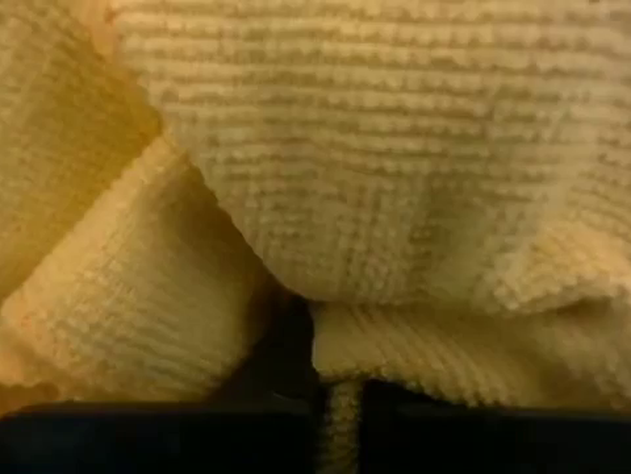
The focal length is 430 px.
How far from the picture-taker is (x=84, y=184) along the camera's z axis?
0.088 metres

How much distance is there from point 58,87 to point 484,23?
0.255ft

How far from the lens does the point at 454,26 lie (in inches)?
2.04

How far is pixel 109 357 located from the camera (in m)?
0.066

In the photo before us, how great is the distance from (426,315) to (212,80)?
0.047 m

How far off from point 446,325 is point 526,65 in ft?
0.123

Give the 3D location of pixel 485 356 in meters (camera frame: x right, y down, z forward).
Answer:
(0.025, 0.018, 0.064)

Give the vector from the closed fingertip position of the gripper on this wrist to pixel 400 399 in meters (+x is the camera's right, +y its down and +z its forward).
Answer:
(0.009, 0.004, -0.049)

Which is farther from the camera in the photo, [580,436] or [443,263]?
[443,263]

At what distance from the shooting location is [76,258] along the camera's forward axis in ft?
0.217

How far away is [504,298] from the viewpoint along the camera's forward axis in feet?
0.199

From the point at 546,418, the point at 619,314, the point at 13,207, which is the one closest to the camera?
the point at 546,418

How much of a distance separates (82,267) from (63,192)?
3.1cm

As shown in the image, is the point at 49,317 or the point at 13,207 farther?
the point at 13,207

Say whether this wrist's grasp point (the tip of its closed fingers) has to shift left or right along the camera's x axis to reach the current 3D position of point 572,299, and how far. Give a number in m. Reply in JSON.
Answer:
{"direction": "right", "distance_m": 0.032}

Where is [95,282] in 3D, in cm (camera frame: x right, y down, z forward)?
(-3.5, 0.7, 6.5)

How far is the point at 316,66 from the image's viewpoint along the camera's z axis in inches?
2.11

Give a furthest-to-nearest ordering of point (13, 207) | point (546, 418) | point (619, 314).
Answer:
point (13, 207) → point (619, 314) → point (546, 418)

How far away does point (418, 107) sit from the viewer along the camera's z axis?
0.053 metres

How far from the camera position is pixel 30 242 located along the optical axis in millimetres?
87

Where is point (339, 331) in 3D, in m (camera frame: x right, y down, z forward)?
(0.004, 0.016, 0.072)

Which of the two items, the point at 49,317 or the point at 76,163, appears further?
the point at 76,163

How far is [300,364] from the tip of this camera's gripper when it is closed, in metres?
0.041

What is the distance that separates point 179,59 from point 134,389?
0.171 feet

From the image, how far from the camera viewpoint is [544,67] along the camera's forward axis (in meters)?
0.052
